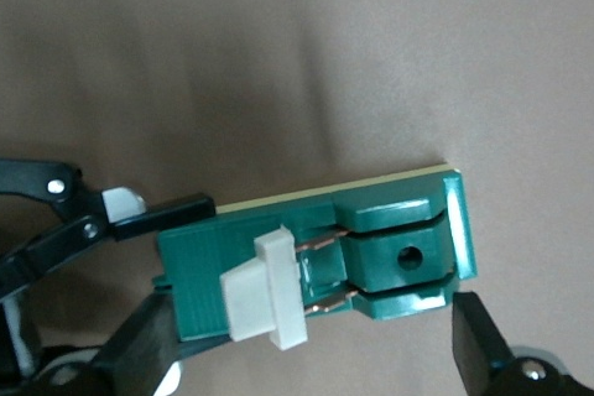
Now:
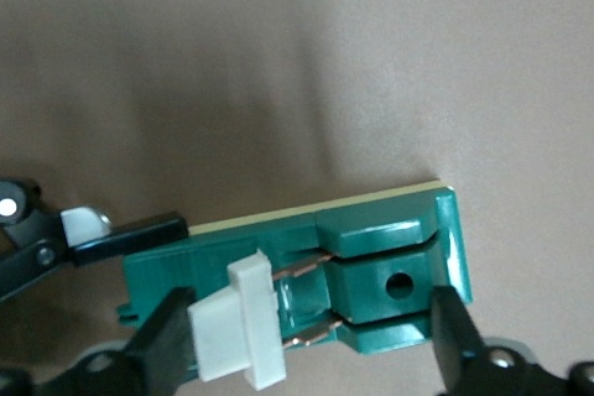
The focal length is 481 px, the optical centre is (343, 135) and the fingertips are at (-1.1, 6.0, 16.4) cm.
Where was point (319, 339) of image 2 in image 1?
[337, 307]
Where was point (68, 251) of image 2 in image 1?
[109, 227]
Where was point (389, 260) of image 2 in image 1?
[400, 235]
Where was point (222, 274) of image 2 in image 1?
[248, 247]
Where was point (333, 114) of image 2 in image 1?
[348, 102]
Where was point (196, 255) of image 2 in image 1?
[224, 231]
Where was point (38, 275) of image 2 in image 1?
[85, 247]
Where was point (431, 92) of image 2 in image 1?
[439, 81]
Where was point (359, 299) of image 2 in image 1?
[374, 270]
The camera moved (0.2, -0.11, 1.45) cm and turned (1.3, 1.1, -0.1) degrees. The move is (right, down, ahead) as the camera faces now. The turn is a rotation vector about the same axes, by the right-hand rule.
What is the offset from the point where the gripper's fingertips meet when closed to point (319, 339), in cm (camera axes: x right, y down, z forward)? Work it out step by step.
In image 1: (337, 307)
Lens distortion: small
With the camera's turn undone = (337, 307) rotated by (-1.3, -1.1, 0.1) degrees = (327, 319)
Disparity in y = 319 - 339 = -20 px
Pixels from centre = 319 - 135 = 184 px
Depth = (focal length * move down - pixels from centre * move ahead) / disparity = (481 * (-0.11) - 184 * 1.45) / (-20) = (-52.91 - 266.8) / (-20) = -319.71 / (-20) = 16.0 cm
Right of the camera = (x - centre x) * depth / focal length = (319 - 343) * 16.0 / 481 = -0.8 cm
Down from the camera = (y - centre y) * depth / focal length = (339 - 135) * 16.0 / 481 = 6.8 cm
Offset = (right, down, depth) - fingertips = (-0.8, 6.8, 16.0) - (-1.1, 6.0, 16.4) = (0.3, 0.8, -0.4) cm
Would the fingertips close on that exact spot? yes
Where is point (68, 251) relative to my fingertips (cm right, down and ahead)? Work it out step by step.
In image 1: (109, 227)
Lens distortion: small
With the camera's turn undone = (109, 227) rotated by (-1.3, -1.1, 0.1) degrees = (96, 239)
Disparity in x = 96 - 68 = 28 px
Pixels from centre = 96 - 343 = -247 px
Depth = (focal length * move right - pixels from centre * move ahead) / disparity = (481 * 0.2 - (-247) * 1.45) / 28 = (96.2 - (-358.15)) / 28 = 454.35 / 28 = 16.2 cm
Right of the camera ~ -9.4 cm
Down from the camera ~ 4.0 cm
Offset = (right, down, depth) - fingertips = (-9.4, 4.0, 16.2) - (-1.1, 6.0, 16.4) = (-8.3, -2.0, -0.2) cm
Would the fingertips close on that exact spot? no
